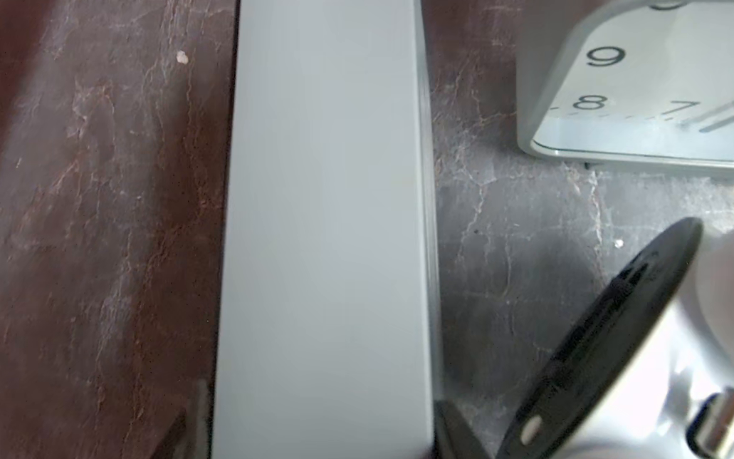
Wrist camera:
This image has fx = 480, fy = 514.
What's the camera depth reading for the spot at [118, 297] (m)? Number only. 0.212
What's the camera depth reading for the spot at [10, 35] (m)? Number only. 0.231
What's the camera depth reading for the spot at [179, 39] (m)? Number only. 0.219
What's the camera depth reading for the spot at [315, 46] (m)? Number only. 0.101
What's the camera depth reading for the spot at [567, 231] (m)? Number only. 0.194
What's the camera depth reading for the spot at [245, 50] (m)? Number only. 0.102
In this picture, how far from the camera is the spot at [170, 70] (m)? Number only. 0.218
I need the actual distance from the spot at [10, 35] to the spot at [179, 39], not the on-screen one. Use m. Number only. 0.103
